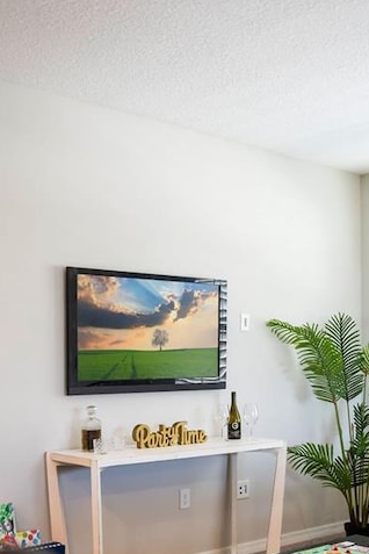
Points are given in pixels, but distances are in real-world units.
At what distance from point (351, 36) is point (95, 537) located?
2.68 meters

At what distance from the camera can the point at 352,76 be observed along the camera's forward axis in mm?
4138

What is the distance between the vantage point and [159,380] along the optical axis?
4692mm

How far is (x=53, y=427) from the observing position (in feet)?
13.9

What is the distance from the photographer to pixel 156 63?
13.0 ft

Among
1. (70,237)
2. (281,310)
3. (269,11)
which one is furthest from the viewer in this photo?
(281,310)

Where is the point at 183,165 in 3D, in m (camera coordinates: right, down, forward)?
(0.00, -0.69, 5.03)

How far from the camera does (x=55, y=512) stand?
161 inches

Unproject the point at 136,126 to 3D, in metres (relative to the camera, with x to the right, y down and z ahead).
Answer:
(-0.29, -0.89, 4.81)

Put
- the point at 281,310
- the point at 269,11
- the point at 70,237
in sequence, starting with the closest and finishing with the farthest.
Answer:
the point at 269,11
the point at 70,237
the point at 281,310

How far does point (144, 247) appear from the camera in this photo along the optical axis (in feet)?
15.6

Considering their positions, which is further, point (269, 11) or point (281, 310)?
point (281, 310)

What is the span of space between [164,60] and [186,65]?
12cm

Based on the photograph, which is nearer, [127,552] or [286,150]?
[127,552]

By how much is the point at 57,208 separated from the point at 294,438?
2.43 metres

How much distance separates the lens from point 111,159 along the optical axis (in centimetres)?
467

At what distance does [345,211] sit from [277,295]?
1056mm

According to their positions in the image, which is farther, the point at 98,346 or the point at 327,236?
the point at 327,236

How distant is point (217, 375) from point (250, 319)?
0.51 meters

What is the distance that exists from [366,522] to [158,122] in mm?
3051

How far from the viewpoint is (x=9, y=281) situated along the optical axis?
13.6 feet

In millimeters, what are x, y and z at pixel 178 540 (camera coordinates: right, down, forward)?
(-43, 1649, 4688)

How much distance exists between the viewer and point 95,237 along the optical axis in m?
4.53
